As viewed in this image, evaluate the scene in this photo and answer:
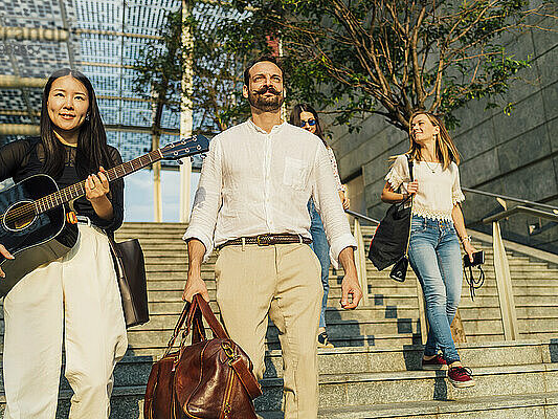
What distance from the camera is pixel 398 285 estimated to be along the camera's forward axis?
729 cm

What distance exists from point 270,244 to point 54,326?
3.05ft

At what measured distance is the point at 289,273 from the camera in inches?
98.7

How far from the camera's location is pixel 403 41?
695 cm

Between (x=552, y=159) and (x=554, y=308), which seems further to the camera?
(x=552, y=159)

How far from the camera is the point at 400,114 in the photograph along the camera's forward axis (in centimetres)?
646

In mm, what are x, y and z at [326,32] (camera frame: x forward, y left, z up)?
(7610, -608, 2274)

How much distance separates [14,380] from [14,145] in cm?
97

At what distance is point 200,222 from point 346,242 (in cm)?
65

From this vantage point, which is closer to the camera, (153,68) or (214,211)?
(214,211)

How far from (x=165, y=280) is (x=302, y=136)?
166 inches

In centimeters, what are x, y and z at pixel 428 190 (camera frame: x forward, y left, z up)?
(416, -106, 14)

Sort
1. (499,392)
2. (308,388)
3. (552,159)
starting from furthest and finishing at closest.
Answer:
1. (552,159)
2. (499,392)
3. (308,388)

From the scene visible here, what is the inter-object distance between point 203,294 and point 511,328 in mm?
3866

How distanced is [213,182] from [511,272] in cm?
642

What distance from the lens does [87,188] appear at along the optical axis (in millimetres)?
2351

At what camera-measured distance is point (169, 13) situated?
601 inches

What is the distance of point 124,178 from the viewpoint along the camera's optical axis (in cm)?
259

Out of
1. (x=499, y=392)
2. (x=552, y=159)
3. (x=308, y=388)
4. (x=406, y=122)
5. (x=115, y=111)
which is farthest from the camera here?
(x=115, y=111)

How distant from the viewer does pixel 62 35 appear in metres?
17.5

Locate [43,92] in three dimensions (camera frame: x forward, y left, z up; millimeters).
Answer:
(2628, 1049, 520)

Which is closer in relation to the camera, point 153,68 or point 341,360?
point 341,360

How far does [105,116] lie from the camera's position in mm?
22885
